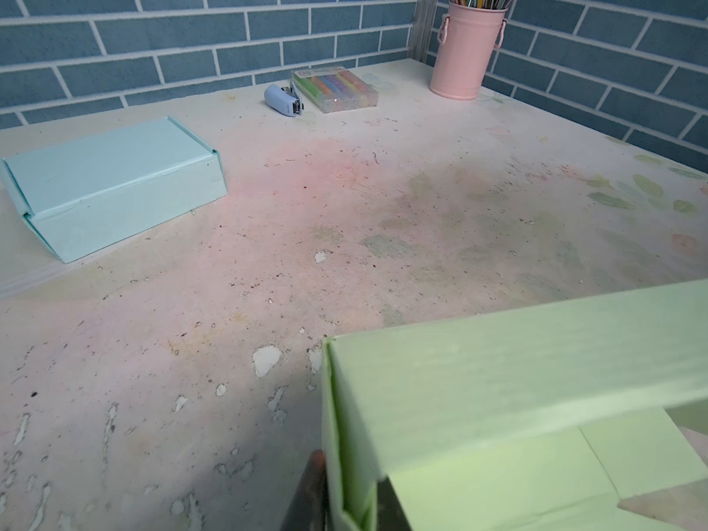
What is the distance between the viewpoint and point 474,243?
30.1 centimetres

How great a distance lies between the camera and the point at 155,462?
150 millimetres

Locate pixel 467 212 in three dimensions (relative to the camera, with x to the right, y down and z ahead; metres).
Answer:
(0.124, -0.053, 0.339)

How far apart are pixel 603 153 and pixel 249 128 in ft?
1.713

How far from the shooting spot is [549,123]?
54.1 centimetres

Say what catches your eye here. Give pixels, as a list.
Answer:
- box [526,377]

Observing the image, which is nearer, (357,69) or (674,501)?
(674,501)

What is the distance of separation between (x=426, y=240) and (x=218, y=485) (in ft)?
0.804

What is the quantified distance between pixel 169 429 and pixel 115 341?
0.077 metres

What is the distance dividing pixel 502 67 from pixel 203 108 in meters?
0.602

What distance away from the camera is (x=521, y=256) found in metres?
0.295

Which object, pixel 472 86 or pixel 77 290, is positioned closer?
pixel 77 290

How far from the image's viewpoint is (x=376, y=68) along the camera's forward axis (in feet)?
2.207

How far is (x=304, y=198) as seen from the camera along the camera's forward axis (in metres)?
0.328

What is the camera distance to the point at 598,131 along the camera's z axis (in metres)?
0.588

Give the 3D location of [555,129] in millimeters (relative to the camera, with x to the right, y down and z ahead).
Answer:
(332, -207, 526)

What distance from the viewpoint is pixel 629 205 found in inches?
14.94

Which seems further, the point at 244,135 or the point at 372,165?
the point at 244,135
